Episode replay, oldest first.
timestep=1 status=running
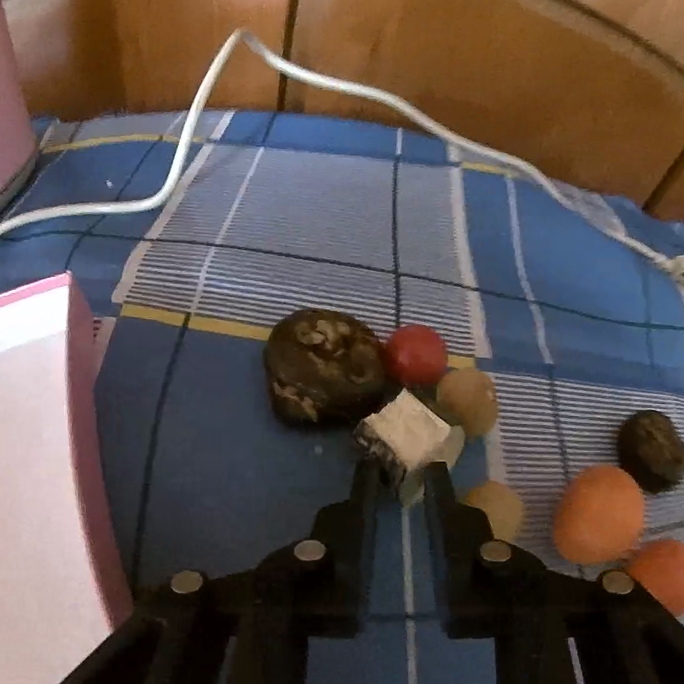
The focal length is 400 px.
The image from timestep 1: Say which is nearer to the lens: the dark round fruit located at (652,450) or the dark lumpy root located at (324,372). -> the dark lumpy root
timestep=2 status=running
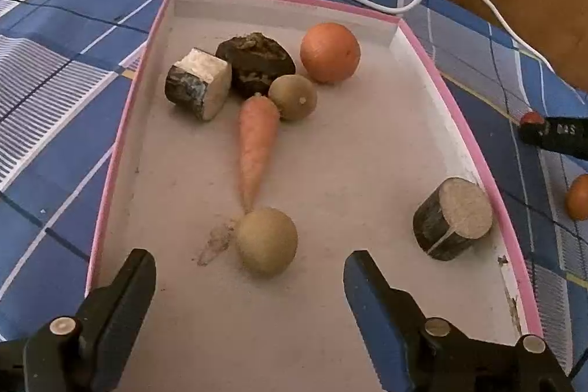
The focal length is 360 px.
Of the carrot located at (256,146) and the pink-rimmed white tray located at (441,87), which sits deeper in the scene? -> the pink-rimmed white tray
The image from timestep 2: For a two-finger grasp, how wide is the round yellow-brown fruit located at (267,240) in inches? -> 1.0 in
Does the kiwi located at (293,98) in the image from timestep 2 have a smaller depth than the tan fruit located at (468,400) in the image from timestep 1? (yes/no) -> no
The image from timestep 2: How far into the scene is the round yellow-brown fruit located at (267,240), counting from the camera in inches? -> 5.1 in
